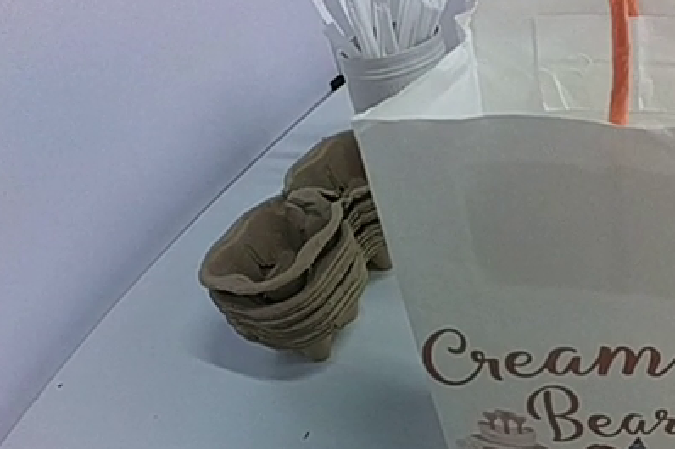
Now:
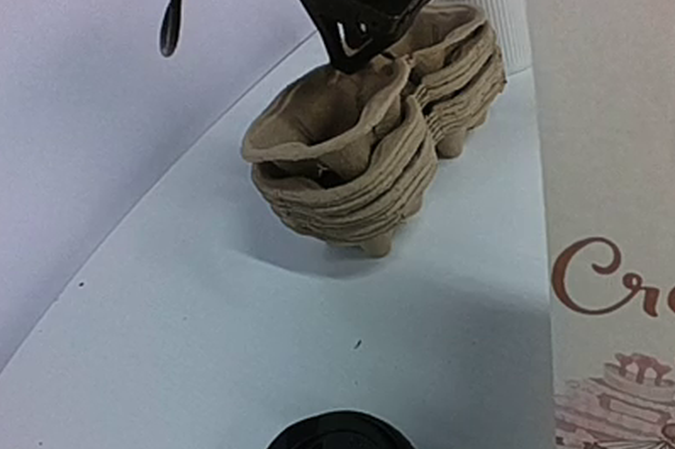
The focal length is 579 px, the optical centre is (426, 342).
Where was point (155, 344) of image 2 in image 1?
[127, 441]
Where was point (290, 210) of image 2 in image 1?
[240, 321]
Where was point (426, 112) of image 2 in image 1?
[358, 233]
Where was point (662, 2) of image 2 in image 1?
[451, 171]
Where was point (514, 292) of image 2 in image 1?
hidden
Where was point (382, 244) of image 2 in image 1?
[321, 350]
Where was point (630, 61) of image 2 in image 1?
[440, 209]
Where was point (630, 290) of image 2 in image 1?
[478, 363]
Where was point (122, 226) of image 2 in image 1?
[94, 335]
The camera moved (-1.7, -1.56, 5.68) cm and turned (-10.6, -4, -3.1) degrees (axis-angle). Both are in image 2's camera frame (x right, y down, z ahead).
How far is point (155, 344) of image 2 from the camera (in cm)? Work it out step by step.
Same point in image 1: (127, 441)
Lens distortion: too large to triangulate
Depth by eye ≈ 41.0 cm
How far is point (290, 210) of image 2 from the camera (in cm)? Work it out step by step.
Same point in image 1: (240, 321)
Lens distortion: small
Corrected for the turn = (240, 321) rotated by (10.6, 4, 3.1) degrees = (284, 204)
Disparity in x = 284 − 290 = -6 px, too small to triangulate
Depth by eye ≈ 35.1 cm
